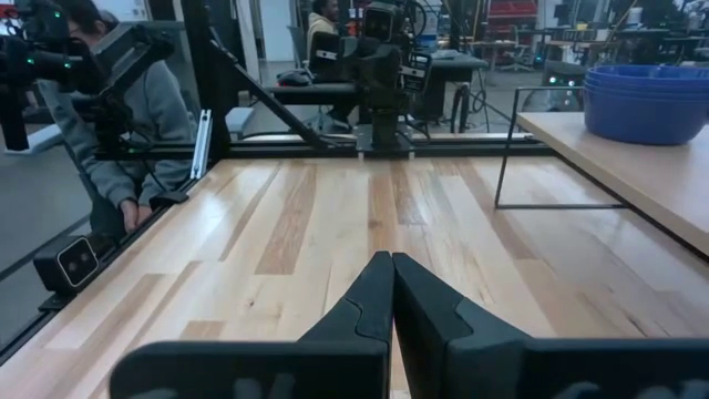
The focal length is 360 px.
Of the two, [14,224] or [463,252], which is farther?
[14,224]

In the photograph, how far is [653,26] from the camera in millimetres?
3251

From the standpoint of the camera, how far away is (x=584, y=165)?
328 millimetres

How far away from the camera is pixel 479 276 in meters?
0.40

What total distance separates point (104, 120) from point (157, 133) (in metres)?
0.12

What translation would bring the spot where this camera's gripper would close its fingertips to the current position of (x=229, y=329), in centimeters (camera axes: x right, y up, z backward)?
(-12.9, -10.2, -22.7)

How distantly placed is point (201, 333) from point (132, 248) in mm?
204

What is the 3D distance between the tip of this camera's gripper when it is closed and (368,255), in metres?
0.34

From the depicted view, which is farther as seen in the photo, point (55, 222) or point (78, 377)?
point (55, 222)

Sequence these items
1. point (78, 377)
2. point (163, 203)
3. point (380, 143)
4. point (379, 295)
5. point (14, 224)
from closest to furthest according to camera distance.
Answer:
point (379, 295)
point (78, 377)
point (163, 203)
point (380, 143)
point (14, 224)

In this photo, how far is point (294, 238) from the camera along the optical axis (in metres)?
0.48

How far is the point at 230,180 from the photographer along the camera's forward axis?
0.66 m

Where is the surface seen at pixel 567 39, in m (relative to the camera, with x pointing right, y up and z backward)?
(2.038, 1.561, -3.420)

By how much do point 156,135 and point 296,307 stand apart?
67.3 cm

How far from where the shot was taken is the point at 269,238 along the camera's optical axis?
1.580 ft

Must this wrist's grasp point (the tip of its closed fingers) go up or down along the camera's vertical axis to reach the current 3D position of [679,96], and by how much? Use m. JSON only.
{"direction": "up", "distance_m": 0.117}

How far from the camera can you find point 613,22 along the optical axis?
3303mm

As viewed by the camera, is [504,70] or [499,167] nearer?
[499,167]

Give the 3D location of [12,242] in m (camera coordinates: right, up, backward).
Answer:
(-1.978, -0.232, -2.052)

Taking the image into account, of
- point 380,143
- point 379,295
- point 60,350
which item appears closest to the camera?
point 379,295

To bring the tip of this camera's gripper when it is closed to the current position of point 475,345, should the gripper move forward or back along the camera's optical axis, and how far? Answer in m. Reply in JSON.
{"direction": "back", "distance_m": 0.054}

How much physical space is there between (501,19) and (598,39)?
3.034 feet

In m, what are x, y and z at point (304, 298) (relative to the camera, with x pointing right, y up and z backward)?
(-0.054, -0.101, -0.374)

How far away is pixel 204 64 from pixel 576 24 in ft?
12.65

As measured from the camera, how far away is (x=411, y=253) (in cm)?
44.4

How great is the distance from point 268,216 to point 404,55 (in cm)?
31.2

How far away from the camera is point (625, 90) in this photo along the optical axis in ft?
1.15
